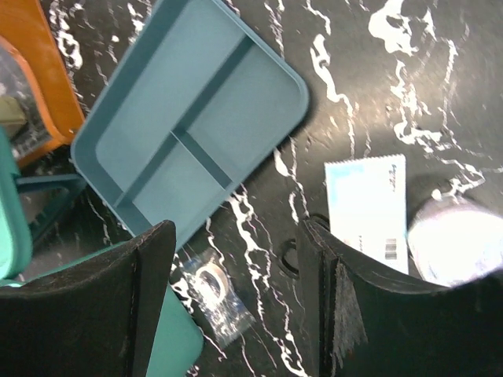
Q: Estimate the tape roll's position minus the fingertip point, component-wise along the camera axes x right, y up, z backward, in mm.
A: (-30, -76, -151)
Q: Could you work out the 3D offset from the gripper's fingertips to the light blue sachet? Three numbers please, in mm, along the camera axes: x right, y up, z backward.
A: (98, 3, -95)
